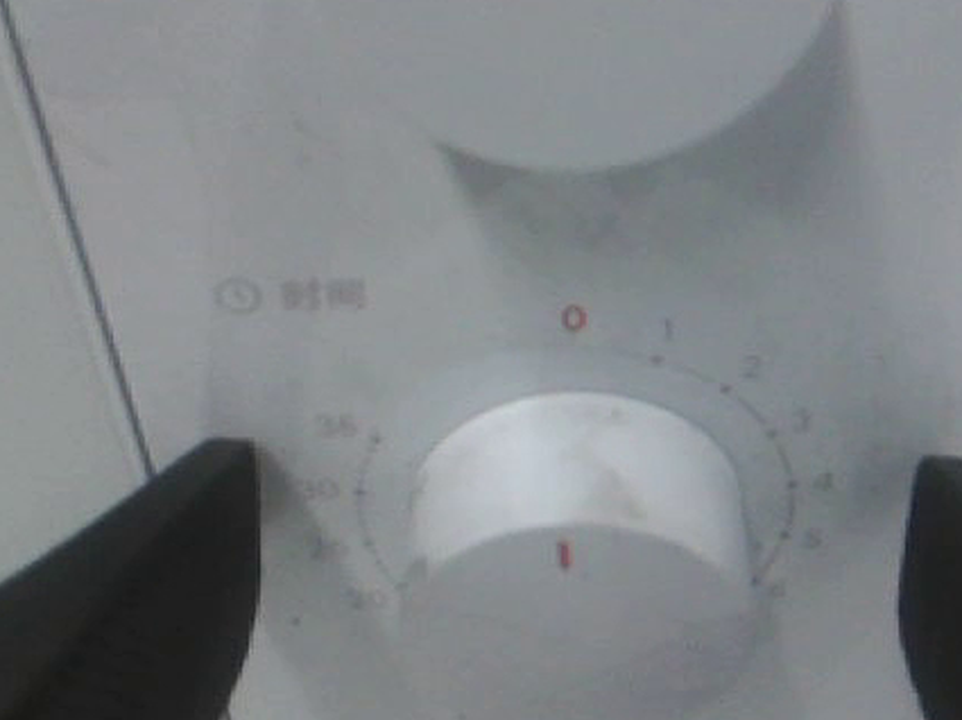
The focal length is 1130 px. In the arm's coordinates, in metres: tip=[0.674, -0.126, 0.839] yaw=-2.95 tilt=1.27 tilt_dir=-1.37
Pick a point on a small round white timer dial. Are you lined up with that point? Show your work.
Small round white timer dial: pixel (567, 558)
Spot straight below the gripper: (594, 527)
Error right in the image ≈ -0.002 m
Error up in the image ≈ -0.010 m
Image right, in the arm's axes = (cos(yaw), sin(yaw)) = (cos(-2.95), sin(-2.95)) = (-0.982, -0.190)
Image up, in the arm's axes = (-sin(yaw), cos(yaw)) = (0.190, -0.982)
Move = error right * image right + error up * image up = -0.002 * (-0.982, -0.190) + (-0.010) * (0.190, -0.982) = (0.000, 0.010) m
Goal = tip + move = (0.674, -0.126) + (0.000, 0.010) = (0.674, -0.116) m
Distance to move = sqrt(0.000^2 + 0.010^2) = 0.010 m
Lined up (within 0.02 m)? 0.010 < 0.02, so yes
